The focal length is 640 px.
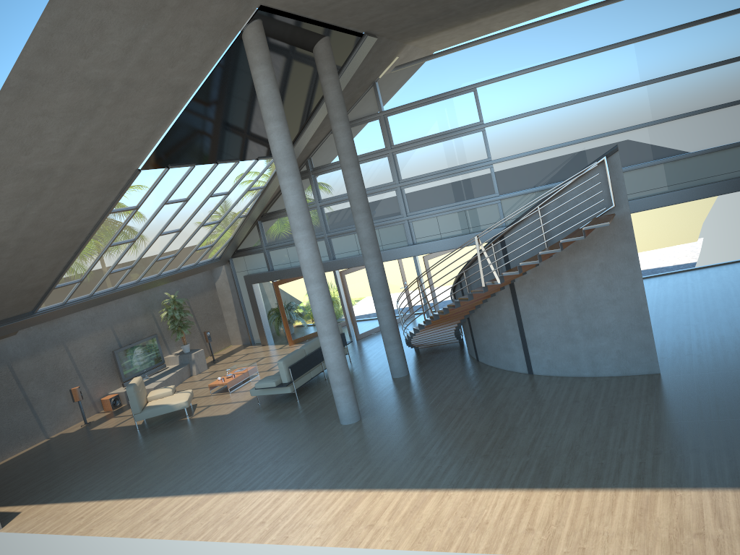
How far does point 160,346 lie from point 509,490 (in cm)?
1301

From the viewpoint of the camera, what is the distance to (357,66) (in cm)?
1448

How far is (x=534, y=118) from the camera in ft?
49.5

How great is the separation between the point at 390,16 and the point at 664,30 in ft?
20.1

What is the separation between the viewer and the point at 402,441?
9849mm

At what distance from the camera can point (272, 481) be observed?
9.54 metres

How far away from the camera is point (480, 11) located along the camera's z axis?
14.1m

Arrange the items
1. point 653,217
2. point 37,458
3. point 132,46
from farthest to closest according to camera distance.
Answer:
point 653,217 > point 37,458 > point 132,46

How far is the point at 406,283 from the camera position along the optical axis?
18.9 metres

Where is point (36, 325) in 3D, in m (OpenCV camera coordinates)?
(-8.00, 1.15, 15.38)

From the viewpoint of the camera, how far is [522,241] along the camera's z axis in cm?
1087

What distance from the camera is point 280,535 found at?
7.86 metres

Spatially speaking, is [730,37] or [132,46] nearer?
[132,46]

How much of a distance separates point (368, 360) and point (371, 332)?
2833mm

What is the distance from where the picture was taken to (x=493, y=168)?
51.2ft

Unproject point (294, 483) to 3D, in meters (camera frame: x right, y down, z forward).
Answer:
(-1.09, 2.99, 9.28)

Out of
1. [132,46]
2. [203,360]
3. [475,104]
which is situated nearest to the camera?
[132,46]

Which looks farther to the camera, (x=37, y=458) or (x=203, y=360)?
(x=203, y=360)

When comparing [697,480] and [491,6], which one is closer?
[697,480]

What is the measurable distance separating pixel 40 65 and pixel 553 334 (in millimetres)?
8618

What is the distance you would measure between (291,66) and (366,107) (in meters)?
4.33

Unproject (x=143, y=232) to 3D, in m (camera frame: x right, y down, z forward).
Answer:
(-5.09, -1.01, 14.39)

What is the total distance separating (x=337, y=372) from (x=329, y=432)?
1.03 m
